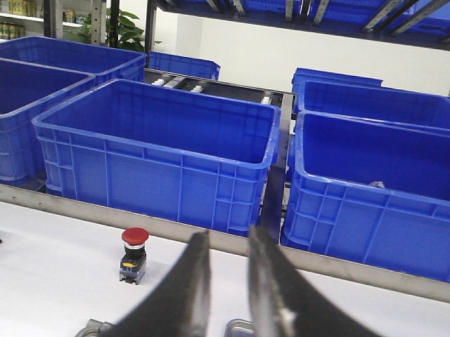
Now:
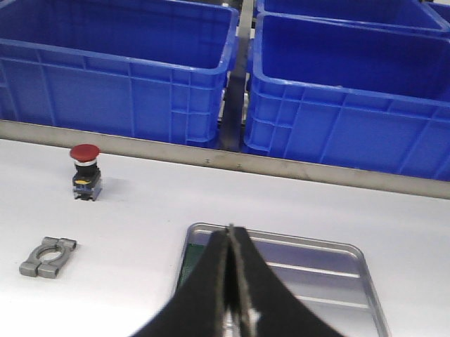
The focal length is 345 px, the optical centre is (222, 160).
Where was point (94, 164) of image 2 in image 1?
[142, 248]
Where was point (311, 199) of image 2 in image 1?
[355, 302]
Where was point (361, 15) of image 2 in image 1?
[398, 115]
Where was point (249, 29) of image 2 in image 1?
[289, 121]
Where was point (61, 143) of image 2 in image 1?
[112, 223]
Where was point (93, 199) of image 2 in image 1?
[137, 283]
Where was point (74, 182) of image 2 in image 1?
[122, 264]
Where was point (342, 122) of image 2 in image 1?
[386, 222]
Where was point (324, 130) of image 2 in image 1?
[367, 229]
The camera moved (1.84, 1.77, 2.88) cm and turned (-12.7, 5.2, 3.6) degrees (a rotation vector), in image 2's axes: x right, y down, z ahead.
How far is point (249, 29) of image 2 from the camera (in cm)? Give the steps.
Match in image 1: (289, 121)
Lens distortion: small
With the camera's turn undone = (289, 121) rotated by (12.7, -5.2, -3.6) degrees = (254, 38)
Shift in y = 38 − 29 = 9 px, too small to triangulate
Depth ≈ 110.3 cm
